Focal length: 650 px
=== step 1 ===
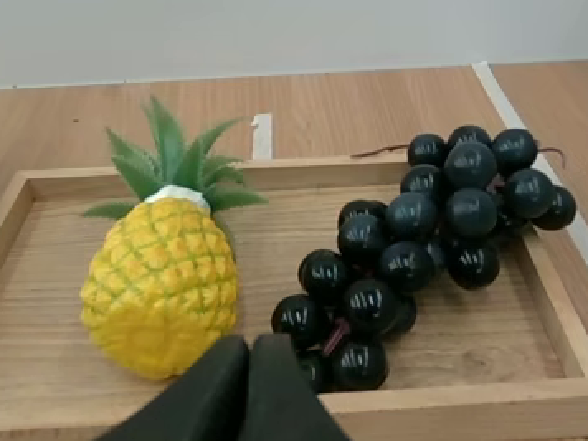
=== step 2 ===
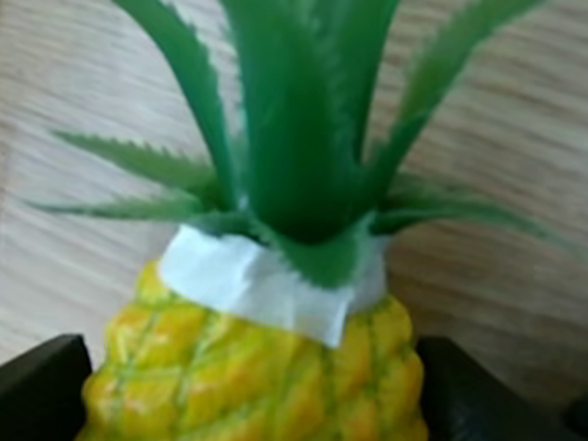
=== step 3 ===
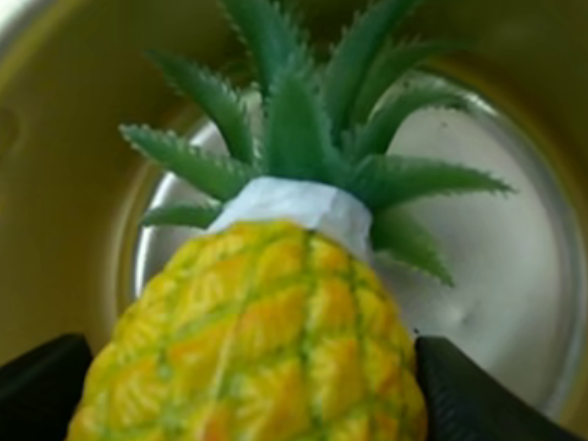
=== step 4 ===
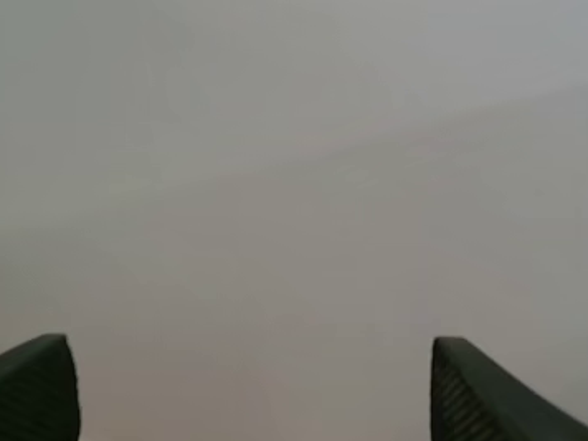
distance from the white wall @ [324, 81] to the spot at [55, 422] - 11.5 inches
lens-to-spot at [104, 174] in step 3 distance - 6.6 inches
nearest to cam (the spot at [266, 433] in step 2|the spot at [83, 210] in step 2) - the spot at [266, 433] in step 2
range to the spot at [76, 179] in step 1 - 13.8 inches
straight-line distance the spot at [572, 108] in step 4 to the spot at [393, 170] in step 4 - 4.4 inches
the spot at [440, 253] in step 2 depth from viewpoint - 4.9 inches
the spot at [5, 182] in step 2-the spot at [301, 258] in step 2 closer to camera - the spot at [301, 258] in step 2
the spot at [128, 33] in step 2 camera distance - 5.3 inches
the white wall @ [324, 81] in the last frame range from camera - 14.6 inches
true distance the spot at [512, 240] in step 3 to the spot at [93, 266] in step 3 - 4.4 inches
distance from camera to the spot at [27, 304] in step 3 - 6.0 inches
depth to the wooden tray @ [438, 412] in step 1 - 8.8 inches
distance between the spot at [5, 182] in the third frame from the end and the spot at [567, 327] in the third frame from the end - 5.0 inches
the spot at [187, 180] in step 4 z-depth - 16.5 inches
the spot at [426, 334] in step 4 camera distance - 18.8 inches
